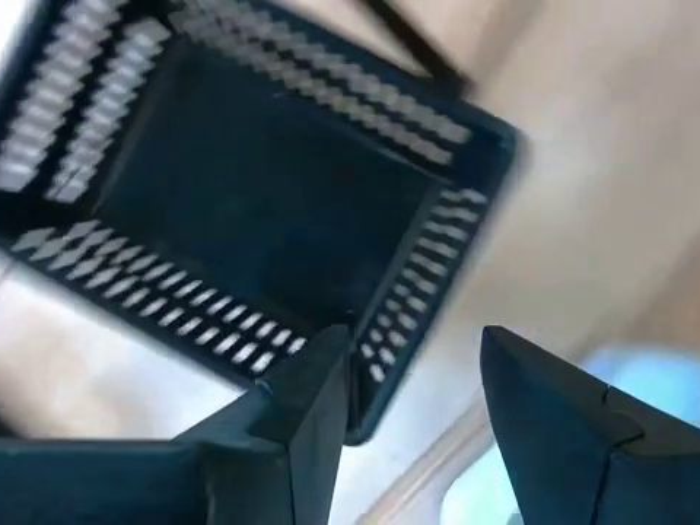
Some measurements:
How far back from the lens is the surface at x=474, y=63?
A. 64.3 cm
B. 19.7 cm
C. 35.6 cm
B. 19.7 cm
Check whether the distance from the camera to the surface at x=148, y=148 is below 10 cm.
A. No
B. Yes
A. No
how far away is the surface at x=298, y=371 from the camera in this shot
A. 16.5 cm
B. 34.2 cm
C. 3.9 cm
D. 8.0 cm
D. 8.0 cm
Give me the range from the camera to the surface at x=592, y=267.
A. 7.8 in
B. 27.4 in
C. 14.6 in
A. 7.8 in
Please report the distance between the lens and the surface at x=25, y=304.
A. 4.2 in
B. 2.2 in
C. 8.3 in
C. 8.3 in
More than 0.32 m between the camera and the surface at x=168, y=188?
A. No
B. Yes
A. No
